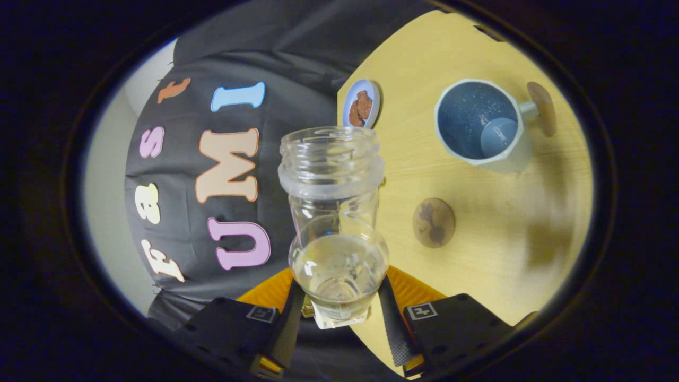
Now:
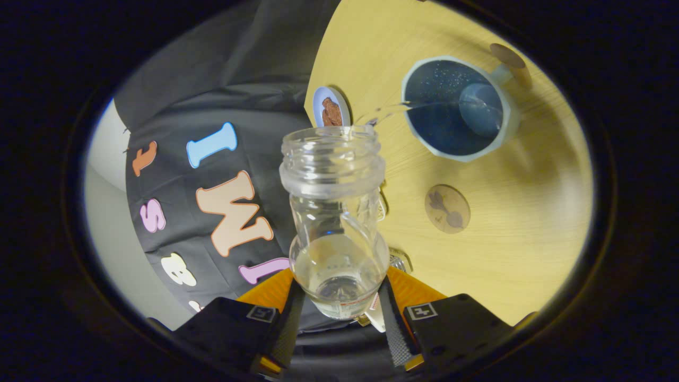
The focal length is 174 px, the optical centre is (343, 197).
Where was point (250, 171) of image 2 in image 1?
[261, 131]
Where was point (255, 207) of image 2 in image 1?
[251, 165]
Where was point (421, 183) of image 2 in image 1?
[418, 192]
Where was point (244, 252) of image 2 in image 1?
[221, 205]
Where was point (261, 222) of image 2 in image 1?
[250, 181]
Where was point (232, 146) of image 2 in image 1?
[256, 104]
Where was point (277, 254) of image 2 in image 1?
[252, 218]
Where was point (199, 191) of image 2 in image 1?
[207, 132]
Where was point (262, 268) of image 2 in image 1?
[231, 227]
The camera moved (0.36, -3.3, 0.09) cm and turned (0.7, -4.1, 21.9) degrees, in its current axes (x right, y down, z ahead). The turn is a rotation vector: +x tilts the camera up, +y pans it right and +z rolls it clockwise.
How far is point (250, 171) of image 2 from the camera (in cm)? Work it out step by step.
Match in image 1: (261, 131)
Lens distortion: too large to triangulate
Depth: about 64.0 cm
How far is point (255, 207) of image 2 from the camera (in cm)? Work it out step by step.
Match in image 1: (251, 165)
Lens distortion: too large to triangulate
Depth: about 63.7 cm
